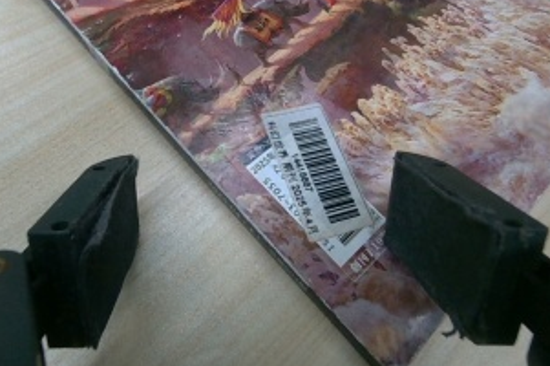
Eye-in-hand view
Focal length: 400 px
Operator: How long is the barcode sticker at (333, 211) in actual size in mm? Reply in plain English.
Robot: It measures roughly 39 mm.
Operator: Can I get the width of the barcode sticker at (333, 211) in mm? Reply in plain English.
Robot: 18 mm or so.
